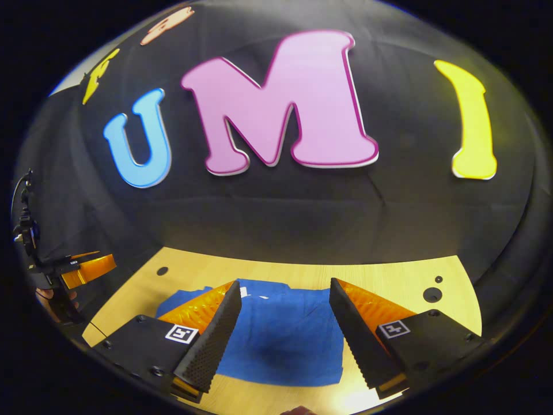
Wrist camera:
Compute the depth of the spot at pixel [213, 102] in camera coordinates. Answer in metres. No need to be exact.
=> Around 0.30 m.
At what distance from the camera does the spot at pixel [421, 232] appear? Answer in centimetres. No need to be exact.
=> Around 35 cm.
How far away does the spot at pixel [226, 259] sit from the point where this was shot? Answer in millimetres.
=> Around 612 mm.
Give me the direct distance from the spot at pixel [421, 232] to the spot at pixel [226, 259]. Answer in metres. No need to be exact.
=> Around 0.61 m.
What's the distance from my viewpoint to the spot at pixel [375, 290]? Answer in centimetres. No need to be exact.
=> Around 37 cm.
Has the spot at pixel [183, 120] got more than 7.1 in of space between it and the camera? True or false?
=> True.
